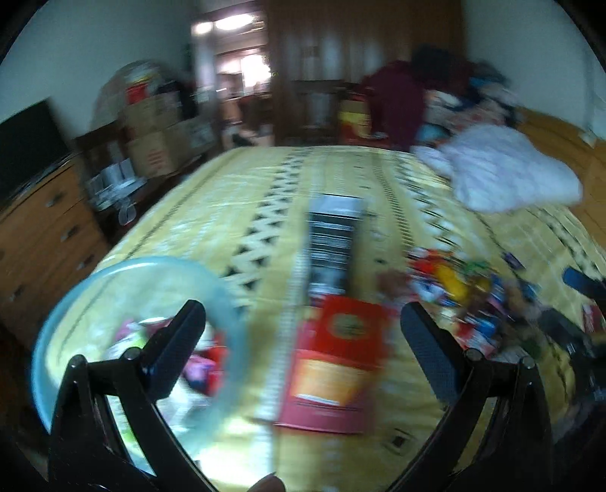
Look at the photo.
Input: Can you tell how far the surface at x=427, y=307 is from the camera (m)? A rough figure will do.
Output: The depth is 0.38 m.
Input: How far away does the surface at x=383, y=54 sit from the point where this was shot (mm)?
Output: The surface at x=383, y=54 sits about 1448 mm away.
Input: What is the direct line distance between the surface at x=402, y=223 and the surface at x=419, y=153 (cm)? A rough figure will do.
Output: It comes to 66 cm.
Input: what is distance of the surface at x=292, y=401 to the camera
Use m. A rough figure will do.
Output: The camera is 0.26 m from the surface at x=292, y=401.
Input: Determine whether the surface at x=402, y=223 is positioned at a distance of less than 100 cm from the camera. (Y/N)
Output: Y.
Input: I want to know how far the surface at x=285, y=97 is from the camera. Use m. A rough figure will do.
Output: It's about 1.83 m away.
